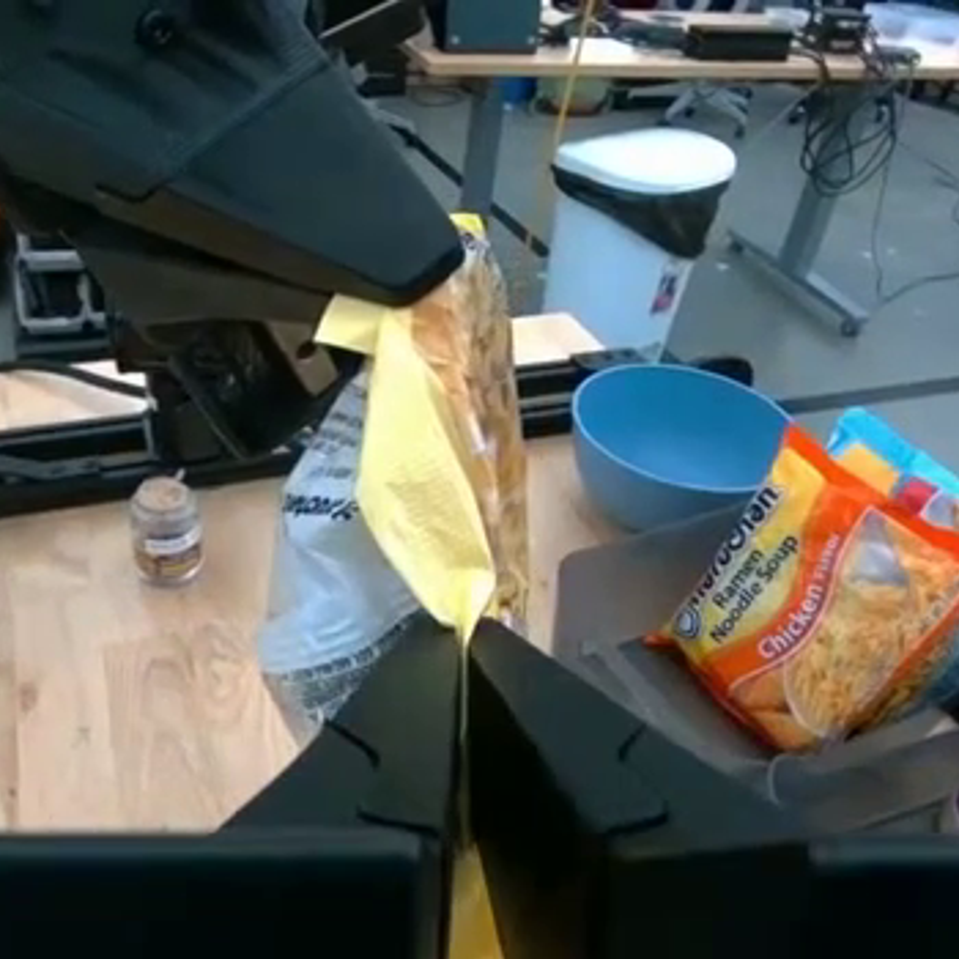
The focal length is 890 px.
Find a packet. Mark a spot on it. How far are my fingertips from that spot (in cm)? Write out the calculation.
Where the fingertips would meet: at (450, 649), depth ≈ 10.9 cm
Packet: at (839, 587), depth ≈ 42.8 cm
Forward = object depth - fingertip depth = 42.8 - 10.9 = 31.9 cm
Right of the fingertips ≈ 22.1 cm
Down from the fingertips ≈ 2.5 cm
Total distance = √(forward² + right² + down²) = √(31.9² + 22.1² + 2.5²) = 38.9 cm
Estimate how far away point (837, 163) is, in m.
2.65
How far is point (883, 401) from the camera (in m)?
2.49
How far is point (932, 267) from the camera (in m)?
3.27
